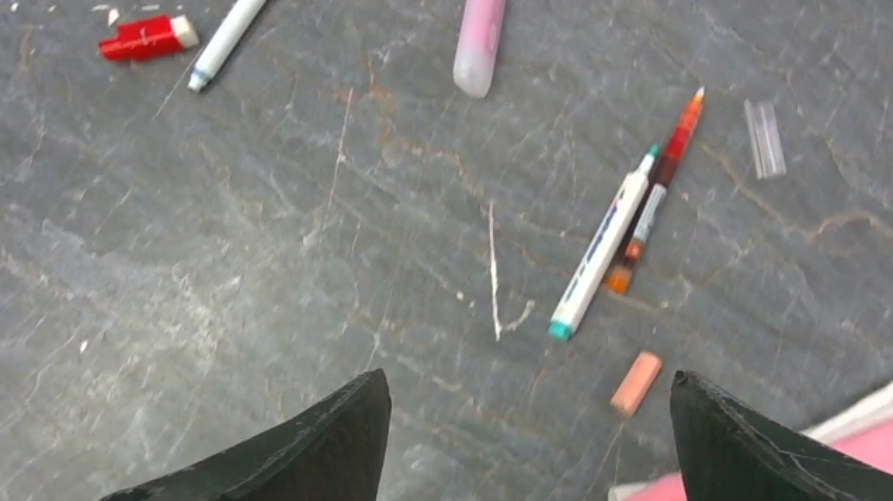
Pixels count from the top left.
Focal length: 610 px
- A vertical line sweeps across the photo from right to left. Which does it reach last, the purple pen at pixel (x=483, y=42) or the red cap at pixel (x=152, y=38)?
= the red cap
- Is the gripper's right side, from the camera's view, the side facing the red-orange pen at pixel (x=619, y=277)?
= yes
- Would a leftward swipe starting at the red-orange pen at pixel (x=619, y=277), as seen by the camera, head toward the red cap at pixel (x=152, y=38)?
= yes
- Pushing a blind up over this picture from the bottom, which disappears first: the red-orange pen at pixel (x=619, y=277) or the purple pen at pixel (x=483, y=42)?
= the red-orange pen
